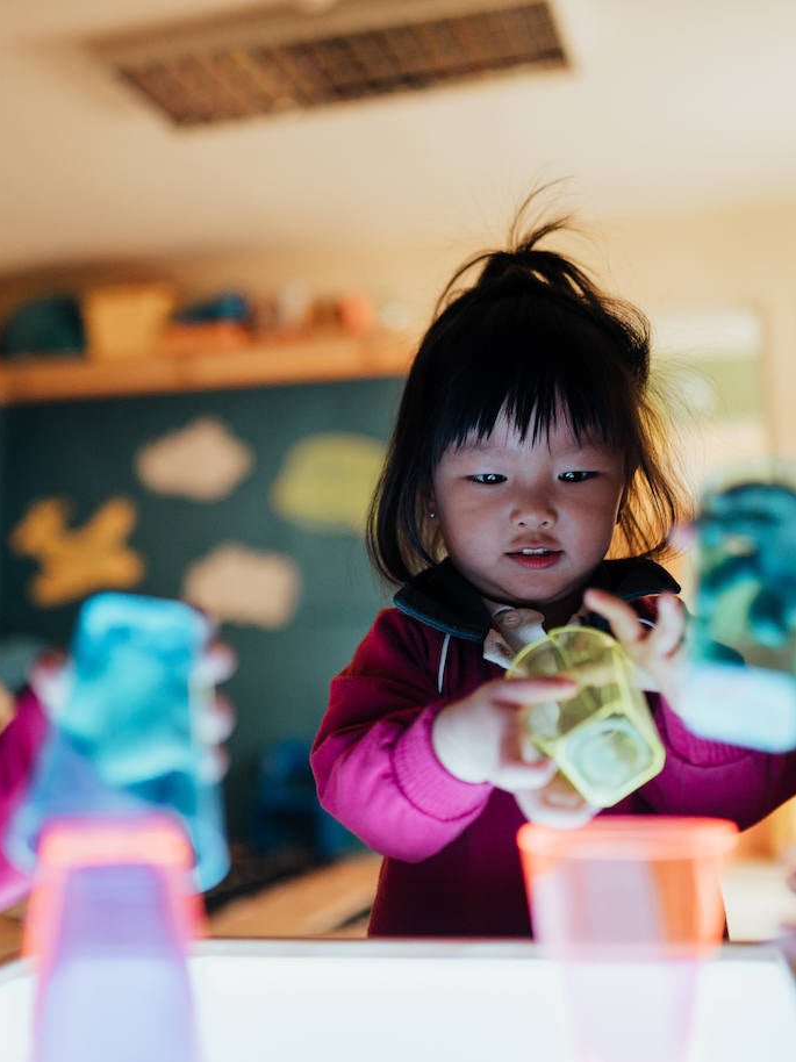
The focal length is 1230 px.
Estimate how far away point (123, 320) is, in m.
3.449
